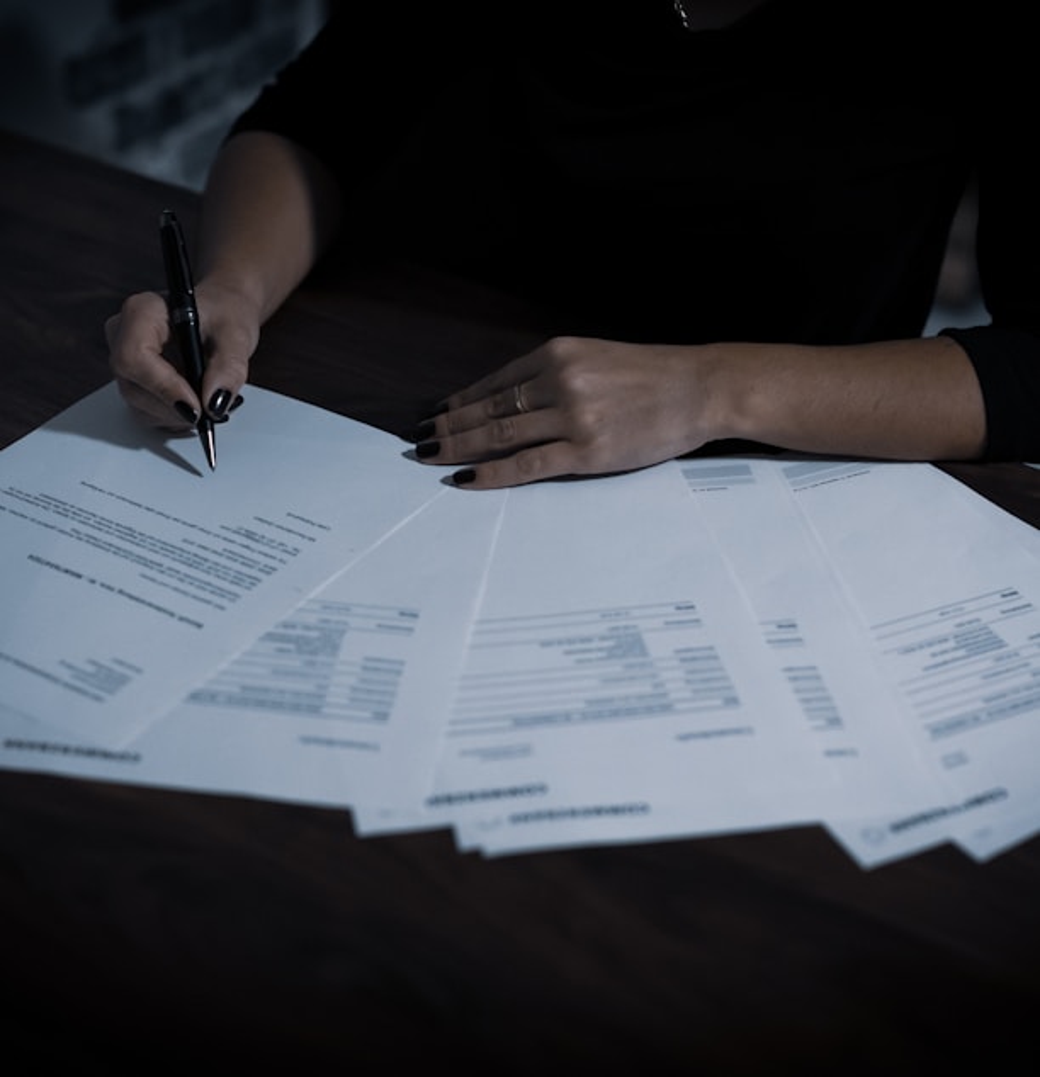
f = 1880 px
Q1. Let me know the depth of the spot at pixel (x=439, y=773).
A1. 86.2 centimetres

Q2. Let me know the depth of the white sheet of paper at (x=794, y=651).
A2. 93.0 centimetres

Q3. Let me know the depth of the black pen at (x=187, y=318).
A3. 106.1 centimetres

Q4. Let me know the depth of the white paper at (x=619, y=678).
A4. 90.9 centimetres

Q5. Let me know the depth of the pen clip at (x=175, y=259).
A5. 106.2 centimetres

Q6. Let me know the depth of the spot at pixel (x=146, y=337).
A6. 105.7 centimetres

